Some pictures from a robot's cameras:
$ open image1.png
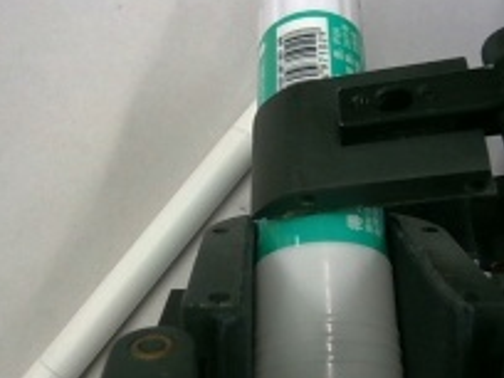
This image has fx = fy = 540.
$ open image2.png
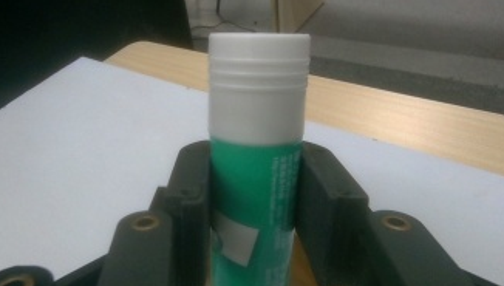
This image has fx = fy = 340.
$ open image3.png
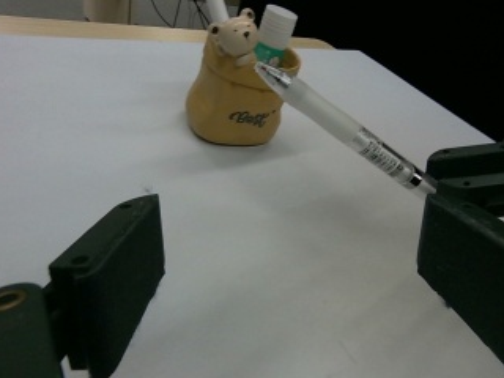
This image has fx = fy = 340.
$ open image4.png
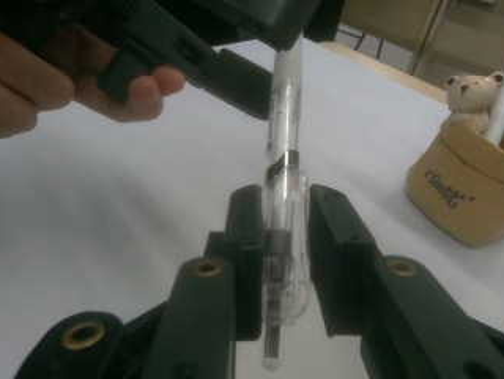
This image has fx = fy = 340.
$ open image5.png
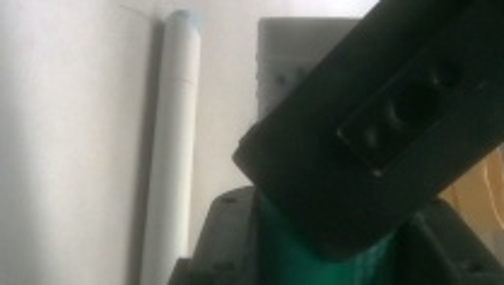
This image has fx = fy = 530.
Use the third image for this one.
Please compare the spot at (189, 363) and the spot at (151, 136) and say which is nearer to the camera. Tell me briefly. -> The spot at (189, 363) is nearer the lens.
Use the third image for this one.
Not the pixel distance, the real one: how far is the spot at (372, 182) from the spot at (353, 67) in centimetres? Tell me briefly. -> Roughly 31.7 centimeters in a straight line.
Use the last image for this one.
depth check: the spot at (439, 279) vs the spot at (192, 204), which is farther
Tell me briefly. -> The farther one is the spot at (192, 204).
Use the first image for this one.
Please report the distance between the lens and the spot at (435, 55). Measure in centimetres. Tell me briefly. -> About 20.2 centimeters from the camera.
